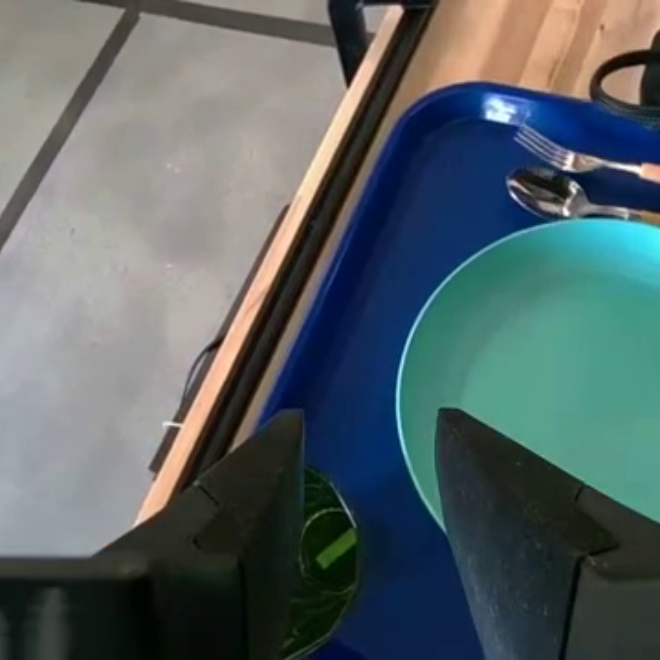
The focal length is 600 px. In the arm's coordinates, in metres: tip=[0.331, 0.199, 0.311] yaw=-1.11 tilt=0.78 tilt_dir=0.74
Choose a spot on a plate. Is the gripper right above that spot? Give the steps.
Plate: pixel (659, 385)
Spot straight below the gripper: (468, 541)
Gap right in the picture ≈ 0.135 m
Gap up in the picture ≈ 0.096 m
Picture right, in the arm's axes = (cos(yaw), sin(yaw)) = (cos(-1.11), sin(-1.11)) = (0.445, -0.896)
Picture up, in the arm's axes = (-sin(yaw), cos(yaw)) = (0.896, 0.445)
Move = gap right × picture right + gap up × picture up = 0.135 × (0.445, -0.896) + 0.096 × (0.896, 0.445) = (0.146, -0.078) m
New position = tip + move = (0.331, 0.199) + (0.146, -0.078) = (0.477, 0.121) m
Distance to move = √(0.146² + (-0.078)²) = 0.166 m
Lined up (within 0.02 m)? 0.166 ≥ 0.02, so no
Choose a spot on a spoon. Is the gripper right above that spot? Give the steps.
Spoon: pixel (545, 191)
Spot straight below the gripper: (468, 541)
Gap right in the picture ≈ 0.081 m
Gap up in the picture ≈ 0.246 m
Picture right, in the arm's axes = (cos(yaw), sin(yaw)) = (cos(-1.11), sin(-1.11)) = (0.445, -0.896)
Picture up, in the arm's axes = (-sin(yaw), cos(yaw)) = (0.896, 0.445)
Move = gap right × picture right + gap up × picture up = 0.081 × (0.445, -0.896) + 0.246 × (0.896, 0.445) = (0.256, 0.037) m
New position = tip + move = (0.331, 0.199) + (0.256, 0.037) = (0.587, 0.236) m
Distance to move = √(0.256² + 0.037²) = 0.259 m
Lined up (within 0.02 m)? 0.259 ≥ 0.02, so no
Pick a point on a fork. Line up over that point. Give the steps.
Fork: pixel (569, 162)
Spot straight below the gripper: (468, 541)
Gap right in the picture ≈ 0.105 m
Gap up in the picture ≈ 0.282 m
Picture right, in the arm's axes = (cos(yaw), sin(yaw)) = (cos(-1.11), sin(-1.11)) = (0.445, -0.896)
Picture up, in the arm's axes = (-sin(yaw), cos(yaw)) = (0.896, 0.445)
Move = gap right × picture right + gap up × picture up = 0.105 × (0.445, -0.896) + 0.282 × (0.896, 0.445) = (0.299, 0.031) m
New position = tip + move = (0.331, 0.199) + (0.299, 0.031) = (0.630, 0.230) m
Distance to move = √(0.299² + 0.031²) = 0.301 m
Lined up before moving (within 0.02 m)? 0.301 ≥ 0.02, so no
